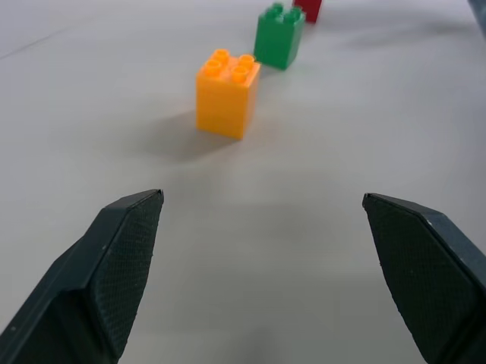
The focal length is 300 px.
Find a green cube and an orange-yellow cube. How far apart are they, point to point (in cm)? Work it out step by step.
Green cube: at (279, 30), depth ≈ 23.4 cm
Orange-yellow cube: at (226, 81), depth ≈ 16.8 cm
Offset in the image plane ≈ 7.4 cm
Depth offset = 23.4 - 16.8 = 6.6 cm
Straight-line distance = sqrt(offset in the image plane^2 + depth offset^2) = sqrt(7.4^2 + 6.6^2) = 9.9 cm
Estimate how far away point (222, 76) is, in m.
0.17
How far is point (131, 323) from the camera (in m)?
0.07
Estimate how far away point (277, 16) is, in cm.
23.5
